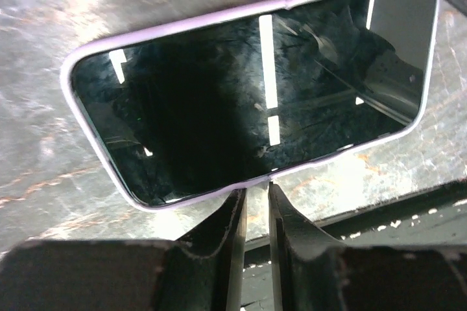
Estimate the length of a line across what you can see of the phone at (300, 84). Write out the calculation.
Physical size ≈ 16.3 cm
Opposite edges: (87, 135), (431, 53)
Size in the image = sqrt((431 - 87)^2 + (135 - 53)^2) = 354 px
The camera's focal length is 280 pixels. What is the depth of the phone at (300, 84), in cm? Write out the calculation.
Depth = focal length * physical size / size in the image = 280 * 16.3 / 354 = 12.9 cm
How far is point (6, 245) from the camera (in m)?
0.130
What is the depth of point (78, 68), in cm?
10.1
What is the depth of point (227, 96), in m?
0.121
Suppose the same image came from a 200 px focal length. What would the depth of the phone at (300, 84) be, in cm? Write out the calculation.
Depth = focal length * physical size / size in the image = 200 * 16.3 / 354 = 9.2 cm
